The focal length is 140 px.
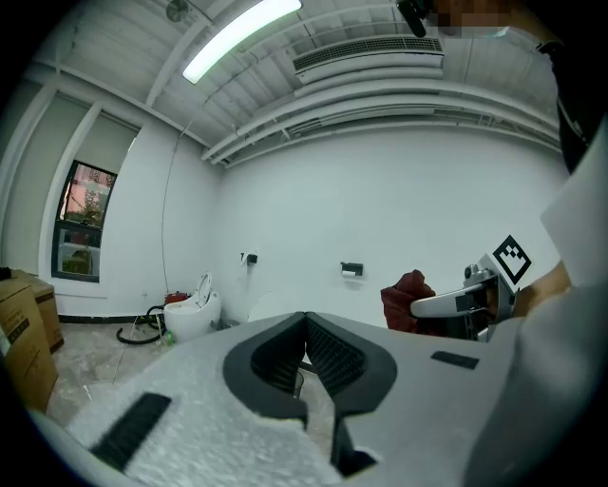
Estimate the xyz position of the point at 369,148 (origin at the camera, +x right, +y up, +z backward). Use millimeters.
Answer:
(658, 944, -1225)

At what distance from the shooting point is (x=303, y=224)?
1414 millimetres

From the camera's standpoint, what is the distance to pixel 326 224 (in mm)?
1310

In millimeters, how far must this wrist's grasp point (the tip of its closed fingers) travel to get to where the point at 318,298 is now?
1217

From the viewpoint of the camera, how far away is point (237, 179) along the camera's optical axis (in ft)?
6.806

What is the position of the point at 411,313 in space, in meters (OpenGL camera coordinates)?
(0.148, -0.097, -0.158)

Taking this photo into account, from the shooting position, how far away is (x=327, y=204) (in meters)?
1.335

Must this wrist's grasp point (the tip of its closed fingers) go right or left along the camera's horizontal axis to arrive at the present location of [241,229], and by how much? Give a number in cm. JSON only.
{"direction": "left", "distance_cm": 82.6}

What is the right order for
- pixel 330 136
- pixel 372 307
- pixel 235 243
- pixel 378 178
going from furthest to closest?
pixel 235 243, pixel 330 136, pixel 378 178, pixel 372 307

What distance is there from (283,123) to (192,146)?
1642 millimetres

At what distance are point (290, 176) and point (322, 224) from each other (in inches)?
29.39

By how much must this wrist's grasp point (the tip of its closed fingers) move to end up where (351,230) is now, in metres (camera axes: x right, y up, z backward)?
(0.408, 0.156, -1.089)

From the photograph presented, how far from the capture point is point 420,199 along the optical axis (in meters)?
0.973

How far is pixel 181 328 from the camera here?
1106 mm

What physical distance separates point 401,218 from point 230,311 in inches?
87.37

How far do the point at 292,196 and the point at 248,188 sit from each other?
0.789 metres

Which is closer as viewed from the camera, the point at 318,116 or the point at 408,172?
the point at 408,172

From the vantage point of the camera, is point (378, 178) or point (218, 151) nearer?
point (378, 178)

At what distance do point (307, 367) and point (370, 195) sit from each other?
5.673ft

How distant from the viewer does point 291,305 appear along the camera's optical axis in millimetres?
1340

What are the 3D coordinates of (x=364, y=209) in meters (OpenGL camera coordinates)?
(0.526, 0.284, -1.175)

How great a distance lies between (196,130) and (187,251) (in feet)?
6.155

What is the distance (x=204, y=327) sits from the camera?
4.252 ft

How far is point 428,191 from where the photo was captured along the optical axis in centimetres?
94.3

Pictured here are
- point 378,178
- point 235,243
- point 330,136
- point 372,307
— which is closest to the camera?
point 372,307

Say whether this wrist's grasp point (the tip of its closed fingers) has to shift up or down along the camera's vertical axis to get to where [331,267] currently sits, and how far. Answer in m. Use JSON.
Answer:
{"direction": "down", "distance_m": 0.167}
